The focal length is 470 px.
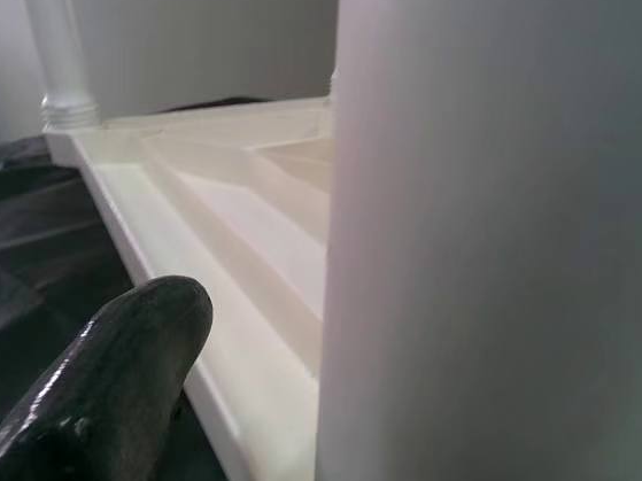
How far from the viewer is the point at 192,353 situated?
0.086 meters

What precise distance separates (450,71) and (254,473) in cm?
10.6

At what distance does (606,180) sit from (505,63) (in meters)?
0.015

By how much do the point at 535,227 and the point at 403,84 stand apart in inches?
0.83

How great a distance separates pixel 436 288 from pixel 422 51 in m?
0.027

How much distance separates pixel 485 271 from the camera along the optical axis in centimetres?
5.3

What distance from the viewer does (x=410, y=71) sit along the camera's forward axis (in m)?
0.051

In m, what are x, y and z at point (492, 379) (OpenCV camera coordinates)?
(0.021, 0.017, 0.058)

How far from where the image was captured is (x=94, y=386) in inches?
2.34

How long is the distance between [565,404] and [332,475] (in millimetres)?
42

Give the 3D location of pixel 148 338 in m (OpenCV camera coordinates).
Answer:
(-0.027, 0.015, 0.072)

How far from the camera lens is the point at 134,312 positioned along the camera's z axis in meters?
0.075

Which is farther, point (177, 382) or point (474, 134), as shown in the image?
point (177, 382)

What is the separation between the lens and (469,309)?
0.055m

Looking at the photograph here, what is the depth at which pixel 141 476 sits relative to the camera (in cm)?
6.4

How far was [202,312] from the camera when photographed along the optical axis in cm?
9.3

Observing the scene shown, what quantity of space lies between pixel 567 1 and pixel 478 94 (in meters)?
0.012

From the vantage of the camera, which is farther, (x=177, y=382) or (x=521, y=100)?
(x=177, y=382)

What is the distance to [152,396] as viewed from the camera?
68mm

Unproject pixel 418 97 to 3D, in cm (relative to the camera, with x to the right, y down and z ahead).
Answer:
(1.1, -1.6, 5.1)
